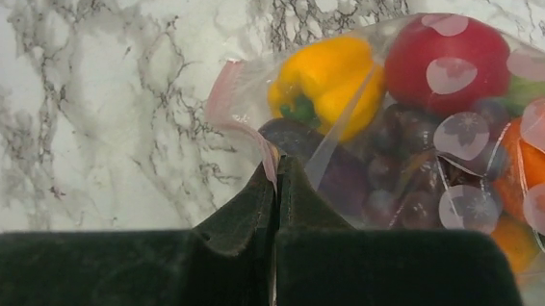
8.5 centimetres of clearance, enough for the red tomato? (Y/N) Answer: Y.
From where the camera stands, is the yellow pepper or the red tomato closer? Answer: red tomato
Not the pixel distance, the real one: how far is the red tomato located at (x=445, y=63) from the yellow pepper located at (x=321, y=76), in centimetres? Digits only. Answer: 7.5
